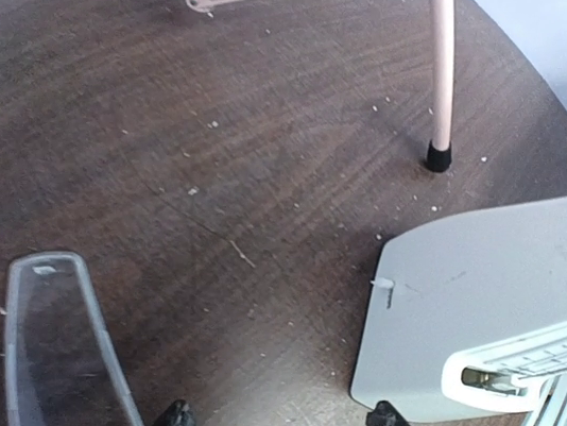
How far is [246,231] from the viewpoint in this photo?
0.635 feet

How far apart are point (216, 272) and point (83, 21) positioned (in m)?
0.211

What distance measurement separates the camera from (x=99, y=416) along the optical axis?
0.132 metres

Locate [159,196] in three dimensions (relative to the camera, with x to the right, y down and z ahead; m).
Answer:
(-0.066, -0.010, 0.185)

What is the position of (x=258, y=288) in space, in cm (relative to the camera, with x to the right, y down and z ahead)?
(-1.3, 3.9, 18.3)

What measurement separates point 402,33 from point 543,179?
0.745 ft

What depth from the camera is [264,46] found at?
25.7 centimetres

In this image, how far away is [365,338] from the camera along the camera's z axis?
0.605ft

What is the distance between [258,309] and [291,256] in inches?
1.40

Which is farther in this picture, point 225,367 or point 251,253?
point 251,253

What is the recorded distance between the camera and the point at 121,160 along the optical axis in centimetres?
18.4

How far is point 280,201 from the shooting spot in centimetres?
20.8

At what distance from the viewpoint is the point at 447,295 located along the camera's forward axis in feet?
0.492

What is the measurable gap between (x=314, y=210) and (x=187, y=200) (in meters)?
0.075

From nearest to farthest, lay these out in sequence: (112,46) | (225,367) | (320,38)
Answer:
(225,367)
(112,46)
(320,38)

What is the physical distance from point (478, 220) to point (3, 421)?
25.1 cm

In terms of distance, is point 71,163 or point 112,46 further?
point 112,46

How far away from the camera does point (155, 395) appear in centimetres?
14.5

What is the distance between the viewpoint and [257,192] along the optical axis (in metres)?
0.205

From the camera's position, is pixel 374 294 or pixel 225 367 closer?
pixel 225 367

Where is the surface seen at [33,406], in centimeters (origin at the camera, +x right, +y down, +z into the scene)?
(-11.7, 8.9, 12.2)

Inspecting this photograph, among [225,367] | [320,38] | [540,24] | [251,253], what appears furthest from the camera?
[540,24]
